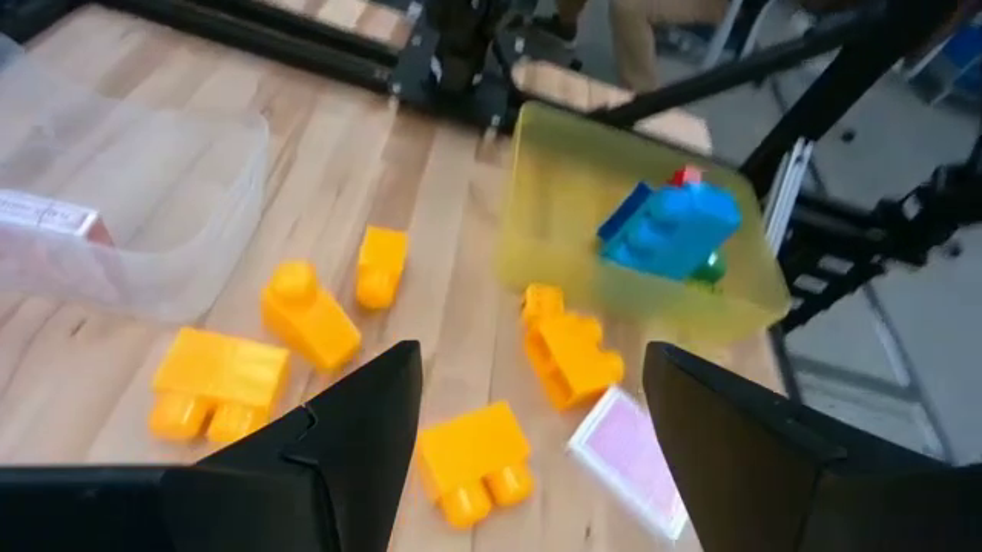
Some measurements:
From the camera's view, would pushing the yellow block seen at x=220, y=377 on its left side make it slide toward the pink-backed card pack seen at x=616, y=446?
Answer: yes
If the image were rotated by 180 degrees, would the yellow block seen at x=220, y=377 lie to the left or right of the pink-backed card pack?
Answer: right
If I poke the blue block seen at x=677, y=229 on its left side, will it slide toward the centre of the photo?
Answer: no
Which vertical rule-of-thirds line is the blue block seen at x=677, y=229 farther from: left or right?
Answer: left
